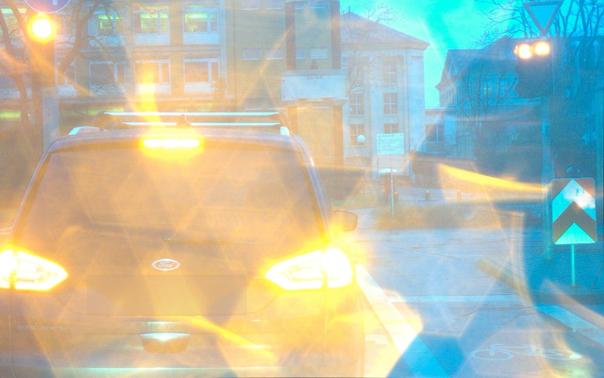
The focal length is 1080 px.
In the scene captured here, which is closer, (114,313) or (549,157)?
(114,313)

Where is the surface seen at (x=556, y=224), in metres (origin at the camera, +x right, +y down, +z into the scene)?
(2.97, 0.45, 12.49)

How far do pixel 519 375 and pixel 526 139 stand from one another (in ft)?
8.84

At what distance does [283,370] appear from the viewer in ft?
15.6

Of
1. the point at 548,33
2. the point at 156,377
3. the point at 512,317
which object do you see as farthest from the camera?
the point at 548,33

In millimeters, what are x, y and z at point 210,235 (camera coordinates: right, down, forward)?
(-393, 220, 4742)

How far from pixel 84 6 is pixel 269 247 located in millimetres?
8499

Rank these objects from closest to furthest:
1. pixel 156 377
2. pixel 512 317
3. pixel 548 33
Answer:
pixel 156 377 < pixel 512 317 < pixel 548 33

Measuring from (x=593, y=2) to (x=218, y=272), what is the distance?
38.7ft

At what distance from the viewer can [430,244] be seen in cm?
1272

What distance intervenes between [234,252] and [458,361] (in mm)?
8256

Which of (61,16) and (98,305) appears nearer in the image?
(98,305)

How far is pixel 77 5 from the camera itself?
41.3ft

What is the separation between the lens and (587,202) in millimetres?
12378

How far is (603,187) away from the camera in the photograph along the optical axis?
12.4m

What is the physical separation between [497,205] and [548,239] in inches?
27.5

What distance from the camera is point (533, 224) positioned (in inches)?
493

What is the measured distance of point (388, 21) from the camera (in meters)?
15.8

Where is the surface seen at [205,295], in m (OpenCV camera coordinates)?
(-0.41, 0.48, 4.72)

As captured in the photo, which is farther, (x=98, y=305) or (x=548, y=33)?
(x=548, y=33)

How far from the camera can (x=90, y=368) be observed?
465 centimetres

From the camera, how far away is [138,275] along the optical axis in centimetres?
474

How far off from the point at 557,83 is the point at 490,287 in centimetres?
246
